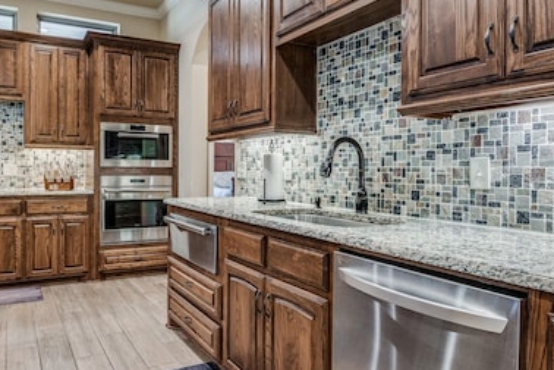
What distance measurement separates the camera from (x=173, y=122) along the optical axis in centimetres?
485

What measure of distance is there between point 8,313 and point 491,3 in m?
3.79

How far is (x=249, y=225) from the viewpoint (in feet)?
6.89

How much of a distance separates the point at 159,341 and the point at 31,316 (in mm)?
1211

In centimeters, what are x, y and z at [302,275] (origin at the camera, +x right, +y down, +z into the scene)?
(9, 35, 176)

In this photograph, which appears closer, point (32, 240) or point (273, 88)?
point (273, 88)

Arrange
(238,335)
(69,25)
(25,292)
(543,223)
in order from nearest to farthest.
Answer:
(543,223) → (238,335) → (25,292) → (69,25)

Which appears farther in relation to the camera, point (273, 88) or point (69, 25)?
point (69, 25)

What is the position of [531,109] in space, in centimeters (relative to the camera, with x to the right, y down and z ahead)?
(92, -28, 169)

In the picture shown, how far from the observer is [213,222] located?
2447 mm

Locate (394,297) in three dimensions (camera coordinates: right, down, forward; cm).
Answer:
(34, 33, 134)

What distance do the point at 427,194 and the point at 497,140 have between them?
40 centimetres

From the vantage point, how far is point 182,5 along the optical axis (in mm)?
4768

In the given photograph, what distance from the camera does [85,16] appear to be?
4.91m

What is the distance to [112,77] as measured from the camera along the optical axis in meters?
4.47

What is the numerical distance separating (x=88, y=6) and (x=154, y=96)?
1389 mm

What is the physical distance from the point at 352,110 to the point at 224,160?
4.88 m

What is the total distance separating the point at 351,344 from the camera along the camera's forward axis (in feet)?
5.06

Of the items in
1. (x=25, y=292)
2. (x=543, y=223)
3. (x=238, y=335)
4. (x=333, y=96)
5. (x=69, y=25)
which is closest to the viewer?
(x=543, y=223)

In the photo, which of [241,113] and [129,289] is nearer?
[241,113]

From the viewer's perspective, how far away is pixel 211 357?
104 inches

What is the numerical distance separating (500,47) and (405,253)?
2.39 ft

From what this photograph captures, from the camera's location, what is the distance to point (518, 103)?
158 centimetres
